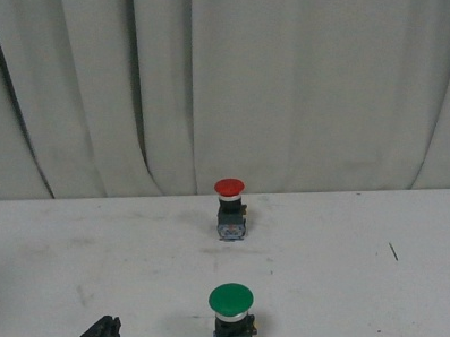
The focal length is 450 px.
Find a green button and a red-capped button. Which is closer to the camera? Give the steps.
Green button: at (231, 299), depth ≈ 38.0 cm
Red-capped button: at (227, 188), depth ≈ 56.8 cm
Comparison: 38.0 < 56.8
Closer: green button
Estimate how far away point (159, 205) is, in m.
0.686
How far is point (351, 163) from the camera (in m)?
0.668
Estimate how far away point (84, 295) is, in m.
0.510
